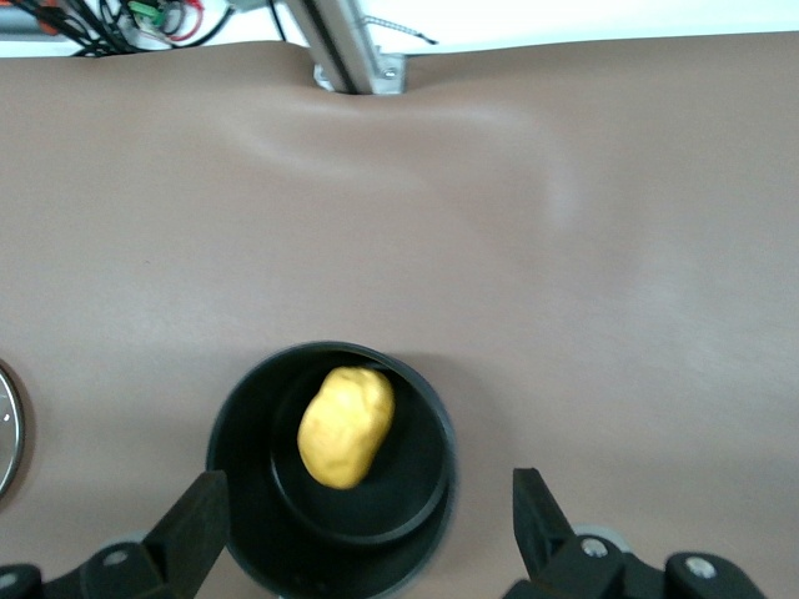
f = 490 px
### Is the potato at pixel (347,426)'s width under 3.2 in? Write 1 for yes and 0 for no.
1

### What's the straight distance from the potato at pixel (347,426) over to the pot at pixel (239,501)?
Around 3.9 in, point to point.

### What does the potato at pixel (347,426) measure lengthwise?
Probably 3.5 in.

